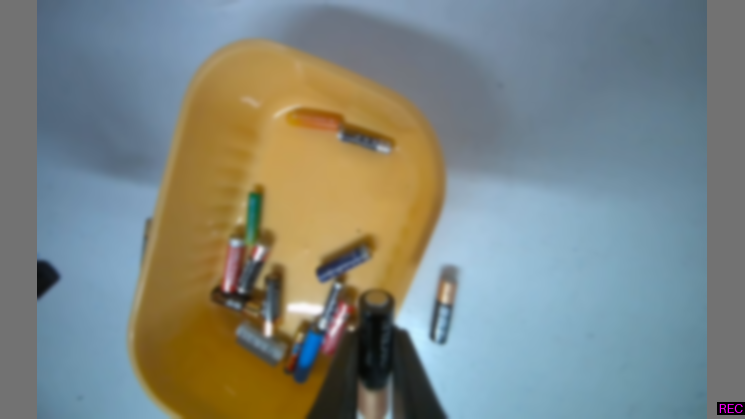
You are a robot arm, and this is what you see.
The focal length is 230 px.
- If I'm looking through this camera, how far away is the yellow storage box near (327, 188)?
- 19.5cm.
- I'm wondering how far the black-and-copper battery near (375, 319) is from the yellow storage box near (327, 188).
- 13.1cm.
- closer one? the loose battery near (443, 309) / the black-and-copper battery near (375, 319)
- The black-and-copper battery.
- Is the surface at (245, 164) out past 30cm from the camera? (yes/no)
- No.
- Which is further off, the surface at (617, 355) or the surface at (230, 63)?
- The surface at (617, 355).
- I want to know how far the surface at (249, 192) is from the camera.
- 19.9cm.
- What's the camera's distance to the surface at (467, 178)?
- 18.0cm.
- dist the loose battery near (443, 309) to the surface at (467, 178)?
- 9.4cm.
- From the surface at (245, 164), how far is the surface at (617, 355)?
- 32.4cm.
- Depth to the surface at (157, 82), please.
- 21.1cm.
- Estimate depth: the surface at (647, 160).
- 16.1cm.
